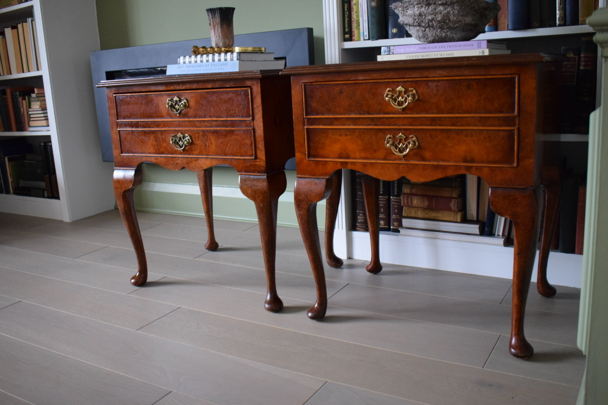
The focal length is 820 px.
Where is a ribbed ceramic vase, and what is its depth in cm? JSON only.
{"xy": [221, 26], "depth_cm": 213.6}
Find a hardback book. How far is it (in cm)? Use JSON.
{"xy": [441, 54], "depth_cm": 186.9}
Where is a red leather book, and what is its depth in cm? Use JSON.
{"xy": [433, 201], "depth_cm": 234.5}
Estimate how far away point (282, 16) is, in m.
2.785
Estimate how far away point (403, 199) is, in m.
2.388
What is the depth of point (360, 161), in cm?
192.2
